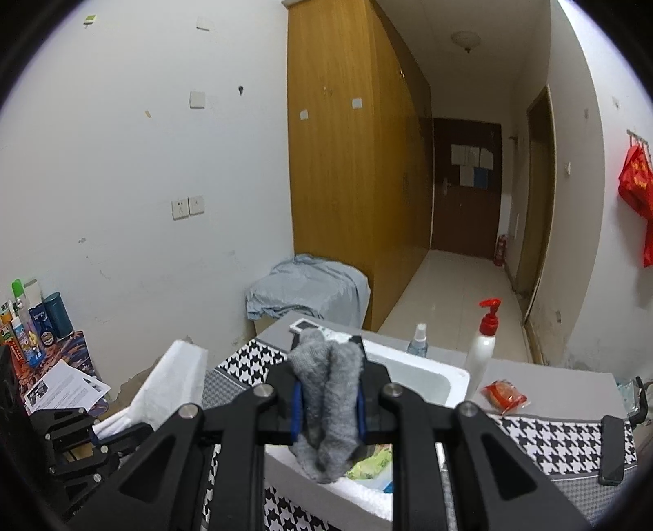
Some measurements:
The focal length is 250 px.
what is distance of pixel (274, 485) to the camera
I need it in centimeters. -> The camera is 21.7 cm from pixel (274, 485).
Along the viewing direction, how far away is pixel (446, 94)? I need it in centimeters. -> Around 259.6 cm.
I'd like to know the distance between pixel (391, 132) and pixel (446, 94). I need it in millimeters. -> About 2470 mm.
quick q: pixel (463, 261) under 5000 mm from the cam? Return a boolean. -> True
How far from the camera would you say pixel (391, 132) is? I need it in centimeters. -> Around 140.1 cm.
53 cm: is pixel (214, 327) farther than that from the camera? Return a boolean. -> True
